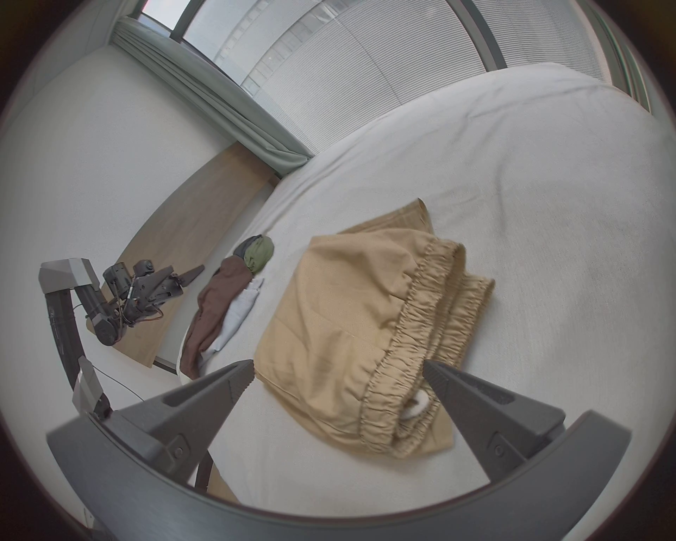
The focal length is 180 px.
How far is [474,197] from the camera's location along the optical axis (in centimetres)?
17.9

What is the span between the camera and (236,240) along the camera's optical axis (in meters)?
1.02

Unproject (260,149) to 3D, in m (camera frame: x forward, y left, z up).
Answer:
(1.045, 0.520, 0.828)

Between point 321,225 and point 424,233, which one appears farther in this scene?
point 321,225

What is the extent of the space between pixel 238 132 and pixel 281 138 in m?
0.30

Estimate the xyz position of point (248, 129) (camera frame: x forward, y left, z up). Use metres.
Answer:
(0.940, 0.585, 0.931)

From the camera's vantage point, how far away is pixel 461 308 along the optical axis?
122mm

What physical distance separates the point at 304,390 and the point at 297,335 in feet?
0.20

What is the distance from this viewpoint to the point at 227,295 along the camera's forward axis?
0.46 meters

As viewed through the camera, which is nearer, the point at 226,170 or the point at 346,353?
the point at 346,353

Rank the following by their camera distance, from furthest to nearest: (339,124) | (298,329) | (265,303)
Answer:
1. (339,124)
2. (265,303)
3. (298,329)

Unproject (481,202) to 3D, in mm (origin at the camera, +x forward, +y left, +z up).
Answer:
(169, -168, 79)

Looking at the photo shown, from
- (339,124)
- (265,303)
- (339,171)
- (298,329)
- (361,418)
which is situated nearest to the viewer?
(361,418)

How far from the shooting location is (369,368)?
126mm

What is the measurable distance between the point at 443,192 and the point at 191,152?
55.83 inches

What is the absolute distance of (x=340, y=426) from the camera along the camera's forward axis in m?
0.11

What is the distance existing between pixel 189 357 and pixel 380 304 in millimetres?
505

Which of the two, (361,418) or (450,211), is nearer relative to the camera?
(361,418)

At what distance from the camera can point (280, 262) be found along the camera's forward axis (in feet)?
1.39

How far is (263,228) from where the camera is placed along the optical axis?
68.6cm

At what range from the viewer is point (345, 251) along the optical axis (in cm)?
20.7

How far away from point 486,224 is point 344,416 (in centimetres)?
21.9

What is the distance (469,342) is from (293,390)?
15.3 cm
